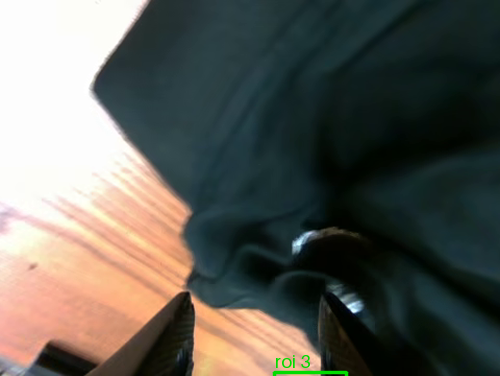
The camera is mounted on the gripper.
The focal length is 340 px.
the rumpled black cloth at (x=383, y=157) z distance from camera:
0.142 metres
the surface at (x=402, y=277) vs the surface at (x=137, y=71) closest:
the surface at (x=137, y=71)
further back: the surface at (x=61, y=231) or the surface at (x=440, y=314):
the surface at (x=61, y=231)
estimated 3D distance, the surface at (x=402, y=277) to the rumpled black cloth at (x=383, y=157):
0.059 metres
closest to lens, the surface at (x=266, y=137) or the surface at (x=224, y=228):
the surface at (x=266, y=137)
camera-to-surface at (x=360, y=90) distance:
0.128 metres
